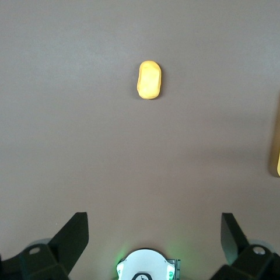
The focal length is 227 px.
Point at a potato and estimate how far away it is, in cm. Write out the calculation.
Position in the image: (149, 80)
Opposite edges: (146, 99), (153, 60)
Apparent span = √((153 − 146)² + (99 − 60)²) = 40 px
True span ≈ 9.5 cm
Depth = focal length × true span / apparent span = 227 × 9.5 / 40 = 53.9 cm
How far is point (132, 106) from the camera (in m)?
0.612
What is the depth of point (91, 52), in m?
0.582
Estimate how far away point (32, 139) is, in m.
0.642
